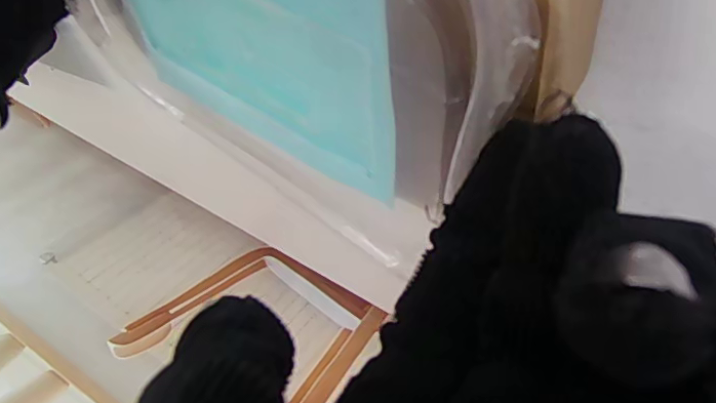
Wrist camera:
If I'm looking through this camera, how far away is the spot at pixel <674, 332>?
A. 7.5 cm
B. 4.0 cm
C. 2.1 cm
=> A
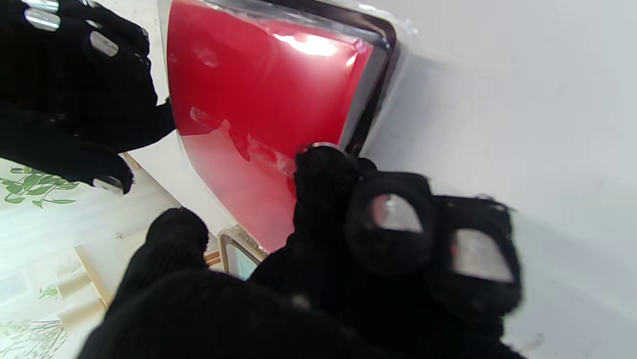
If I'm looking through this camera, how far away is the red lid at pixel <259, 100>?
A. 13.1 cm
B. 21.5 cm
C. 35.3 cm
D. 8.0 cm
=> A
